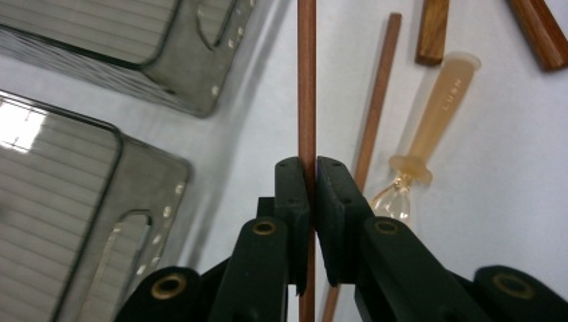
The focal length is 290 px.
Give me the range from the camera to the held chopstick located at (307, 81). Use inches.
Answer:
Roughly 3.6 in.
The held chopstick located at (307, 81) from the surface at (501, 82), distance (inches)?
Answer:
Roughly 6.3 in.
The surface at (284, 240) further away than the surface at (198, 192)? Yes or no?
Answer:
No.
